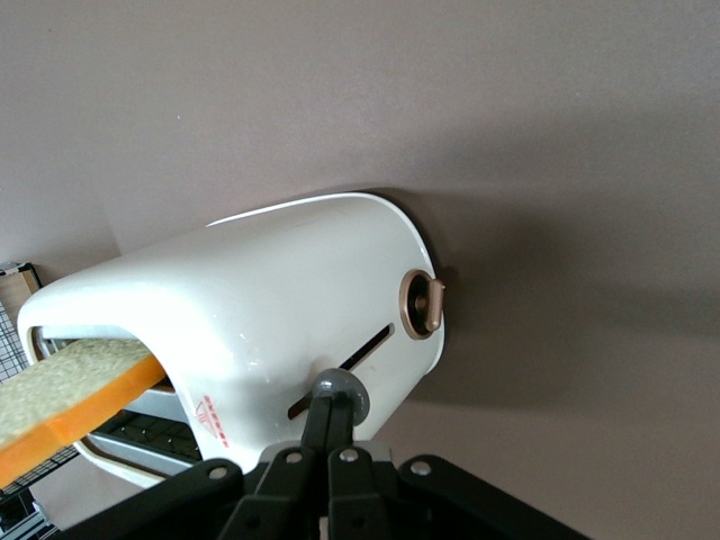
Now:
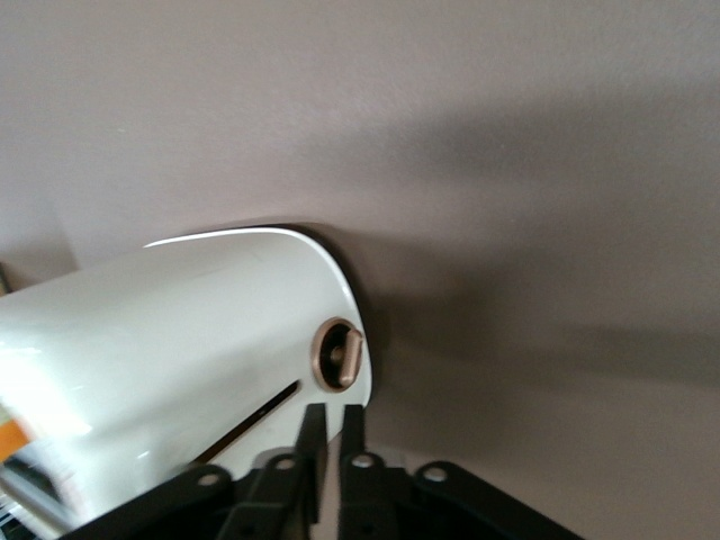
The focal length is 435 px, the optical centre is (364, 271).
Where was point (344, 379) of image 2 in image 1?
[431, 324]
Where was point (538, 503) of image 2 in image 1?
[608, 441]
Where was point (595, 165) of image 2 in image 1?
[668, 106]
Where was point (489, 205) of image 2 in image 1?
[563, 153]
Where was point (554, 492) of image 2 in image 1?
[625, 428]
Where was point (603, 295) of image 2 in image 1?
[675, 228]
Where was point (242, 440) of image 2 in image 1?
[355, 371]
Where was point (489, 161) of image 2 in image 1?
[563, 112]
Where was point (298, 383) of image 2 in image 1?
[391, 326]
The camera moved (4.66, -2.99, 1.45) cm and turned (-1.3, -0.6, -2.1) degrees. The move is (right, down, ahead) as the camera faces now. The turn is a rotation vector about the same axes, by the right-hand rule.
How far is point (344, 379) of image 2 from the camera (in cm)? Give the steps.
Same point in image 1: (431, 324)
Lens distortion: small
Corrected for the turn = (431, 324) rotated by (1.3, 0.6, 2.1) degrees = (434, 317)
Disparity in x = 434 − 344 = 90 px
Pixels from centre = 434 − 364 = 70 px
Depth = (focal length × move right − pixels from centre × move ahead) ÷ disparity = (435 × 4.66 − 70 × 1.45) ÷ 90 = (2027.1 − 101.5) ÷ 90 = 1925.6 ÷ 90 = 21.4 cm
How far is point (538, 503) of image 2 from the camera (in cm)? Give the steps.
Same point in image 1: (608, 441)
Lens distortion: small
Corrected for the turn = (608, 441) rotated by (1.3, 0.6, 2.1) degrees = (606, 440)
Disparity in x = 606 − 538 = 68 px
Pixels from centre = 606 − 364 = 242 px
Depth = (focal length × move right − pixels from centre × move ahead) ÷ disparity = (435 × 4.66 − 242 × 1.45) ÷ 68 = (2027.1 − 350.9) ÷ 68 = 1676.2 ÷ 68 = 24.7 cm
